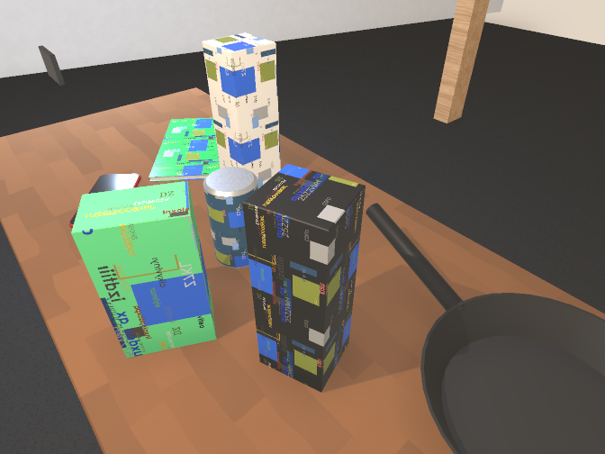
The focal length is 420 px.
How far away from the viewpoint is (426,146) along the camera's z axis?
2216 mm

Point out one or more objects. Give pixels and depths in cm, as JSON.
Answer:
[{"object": "can", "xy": [229, 213], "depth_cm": 49.8}, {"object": "box", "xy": [303, 269], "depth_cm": 32.5}]

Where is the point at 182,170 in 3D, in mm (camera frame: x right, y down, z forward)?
(-214, -101, 743)

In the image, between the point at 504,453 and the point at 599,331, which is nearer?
the point at 504,453

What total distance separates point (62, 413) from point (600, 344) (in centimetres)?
117.5

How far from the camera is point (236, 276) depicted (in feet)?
1.793

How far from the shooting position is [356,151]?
2169 millimetres

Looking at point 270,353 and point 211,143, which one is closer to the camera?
point 270,353

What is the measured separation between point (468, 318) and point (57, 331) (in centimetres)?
46.5

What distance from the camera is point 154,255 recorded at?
377mm

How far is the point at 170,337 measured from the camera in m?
0.447

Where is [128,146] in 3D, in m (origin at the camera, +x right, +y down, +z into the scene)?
(-0.350, -0.162, 0.837)

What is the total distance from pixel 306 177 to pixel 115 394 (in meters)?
0.292

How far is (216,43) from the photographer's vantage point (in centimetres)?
56.0

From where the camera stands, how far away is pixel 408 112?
8.450 ft

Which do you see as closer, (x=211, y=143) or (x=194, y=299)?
(x=194, y=299)

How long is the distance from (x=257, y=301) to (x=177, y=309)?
0.096 meters

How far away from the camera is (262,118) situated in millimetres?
612
